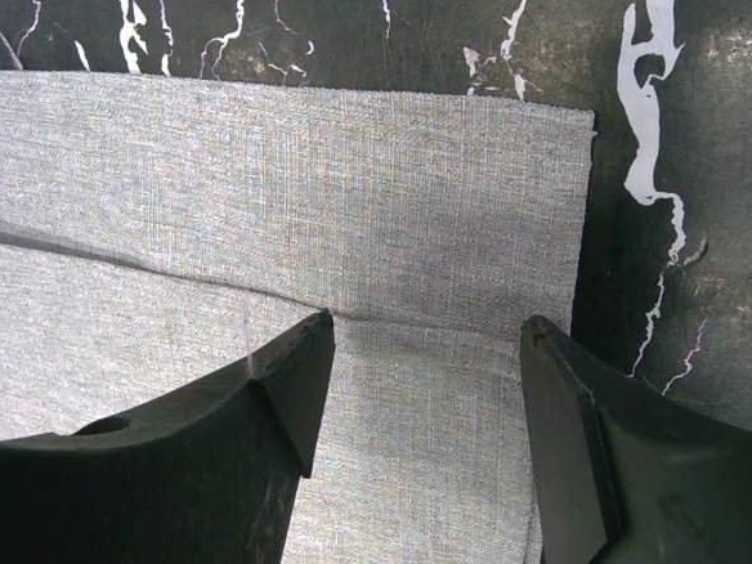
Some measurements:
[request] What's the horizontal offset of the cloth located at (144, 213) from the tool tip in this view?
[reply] 0.092 metres left, more or less.
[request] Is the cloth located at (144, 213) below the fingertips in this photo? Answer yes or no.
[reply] No.
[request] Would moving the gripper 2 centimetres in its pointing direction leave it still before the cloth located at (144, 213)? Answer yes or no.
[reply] yes
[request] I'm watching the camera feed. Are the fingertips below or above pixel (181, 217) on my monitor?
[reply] In the 2D image, the fingertips are below pixel (181, 217).
